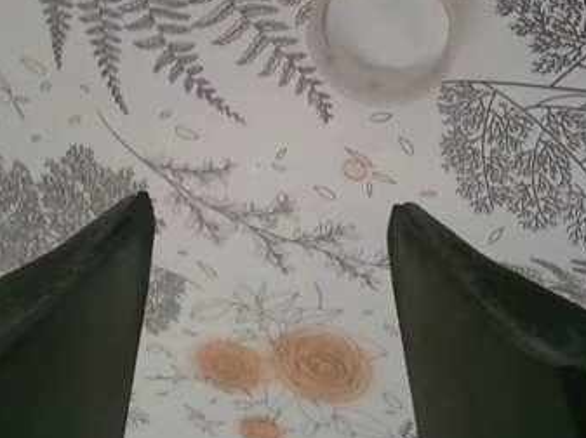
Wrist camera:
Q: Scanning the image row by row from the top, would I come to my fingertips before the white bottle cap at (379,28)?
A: no
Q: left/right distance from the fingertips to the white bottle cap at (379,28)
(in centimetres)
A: right 3.1 centimetres
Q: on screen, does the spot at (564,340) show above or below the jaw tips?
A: below
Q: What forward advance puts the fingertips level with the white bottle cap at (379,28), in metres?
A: 0.067 metres
